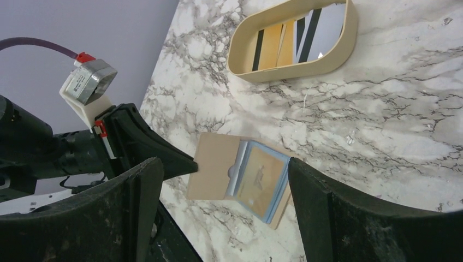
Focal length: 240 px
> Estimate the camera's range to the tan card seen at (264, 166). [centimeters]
33.6
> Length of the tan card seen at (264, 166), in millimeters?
84
